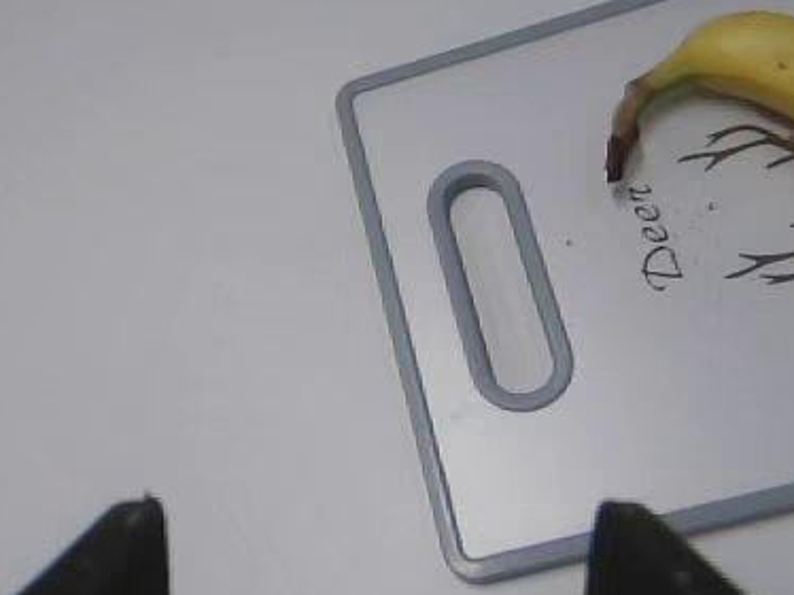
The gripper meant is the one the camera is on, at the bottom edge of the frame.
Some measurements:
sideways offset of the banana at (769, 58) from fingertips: right 15.5 cm
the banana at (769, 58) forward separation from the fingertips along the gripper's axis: 30.8 cm
